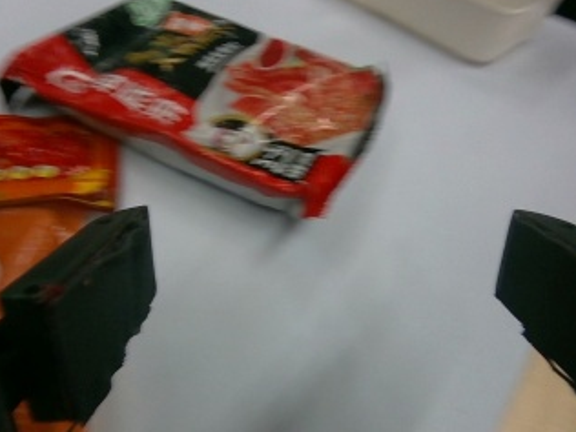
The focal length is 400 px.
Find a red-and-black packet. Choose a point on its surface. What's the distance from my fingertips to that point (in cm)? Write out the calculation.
Where the fingertips would meet: pixel (323, 239), depth ≈ 11.4 cm
Red-and-black packet: pixel (205, 95), depth ≈ 22.7 cm
Ahead = object depth − fingertip depth = 22.7 − 11.4 = 11.3 cm
Right of the fingertips ≈ -5.8 cm
Down from the fingertips ≈ -7.5 cm
Straight-line distance = √(ahead² + right² + down²) = √(11.3² + (-5.8)² + (-7.5)²) = 14.8 cm
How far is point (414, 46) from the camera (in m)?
0.366
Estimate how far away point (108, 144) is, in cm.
21.9
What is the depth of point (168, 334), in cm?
16.3
